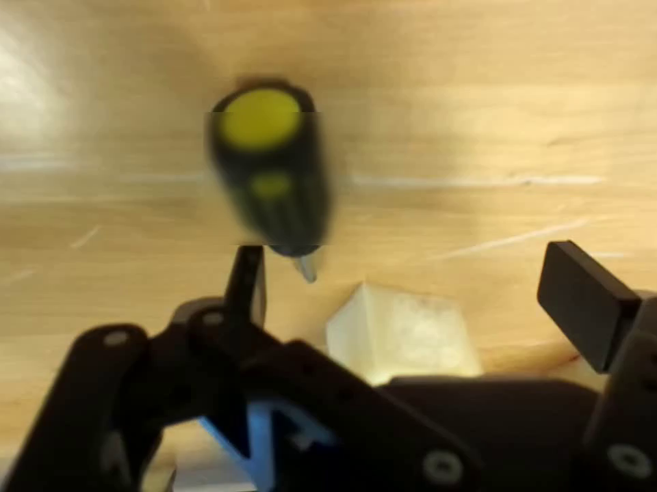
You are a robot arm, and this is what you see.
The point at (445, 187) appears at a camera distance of 19.1 centimeters.
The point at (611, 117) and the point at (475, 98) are 5.3 centimeters apart.
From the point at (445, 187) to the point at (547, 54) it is 5.8 centimeters.
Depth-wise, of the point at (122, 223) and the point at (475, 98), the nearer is the point at (475, 98).
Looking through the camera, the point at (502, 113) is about 16.7 centimeters away.
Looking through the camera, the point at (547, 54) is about 15.1 centimeters away.
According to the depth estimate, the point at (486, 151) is 17.9 centimeters from the camera.
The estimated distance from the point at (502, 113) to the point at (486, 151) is 1.6 centimeters.
